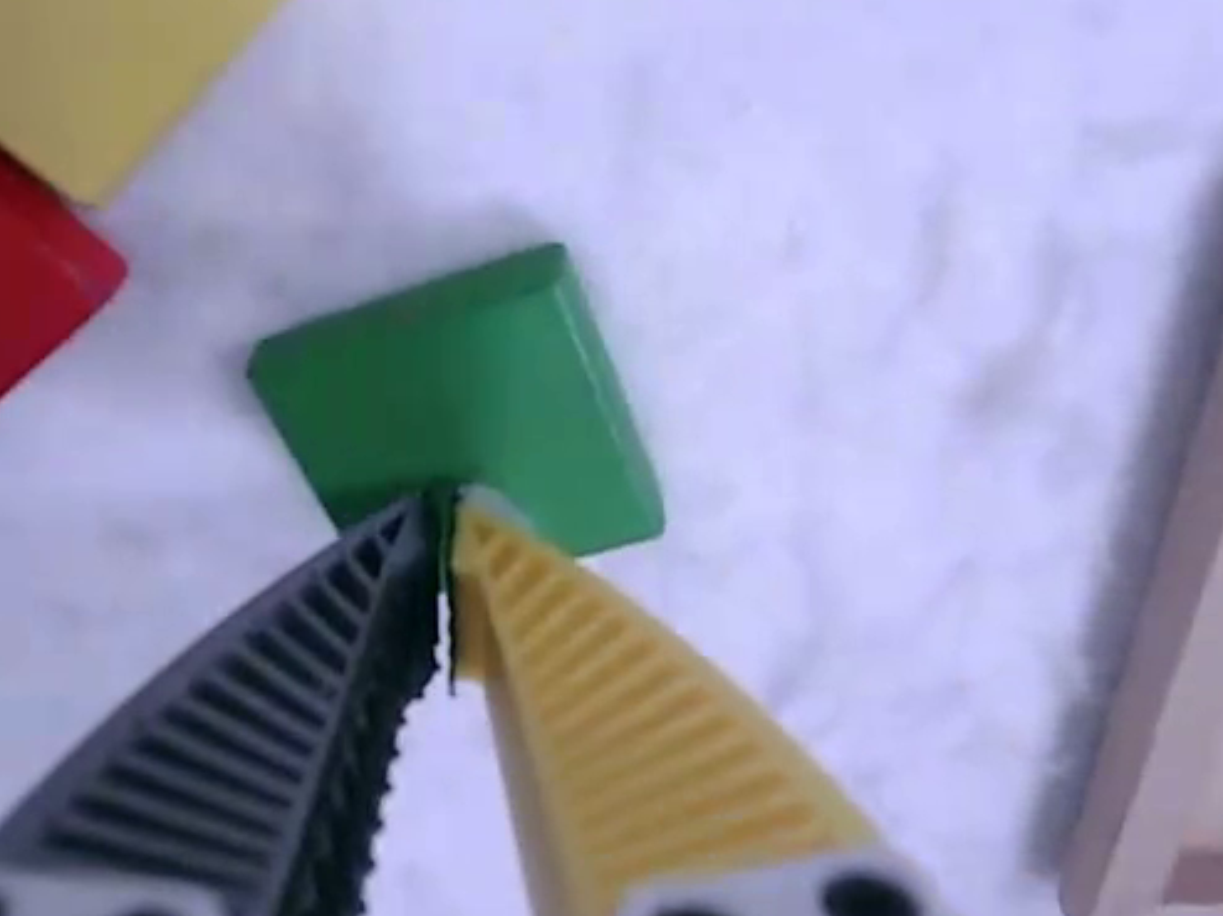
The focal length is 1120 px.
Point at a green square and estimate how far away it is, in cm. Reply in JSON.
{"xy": [459, 397], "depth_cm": 11.9}
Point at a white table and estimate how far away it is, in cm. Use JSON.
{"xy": [828, 65], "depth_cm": 10.8}
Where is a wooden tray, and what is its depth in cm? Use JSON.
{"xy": [1199, 565], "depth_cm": 12.8}
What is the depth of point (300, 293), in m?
0.12
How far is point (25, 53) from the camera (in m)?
0.10
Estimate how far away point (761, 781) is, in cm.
8.7
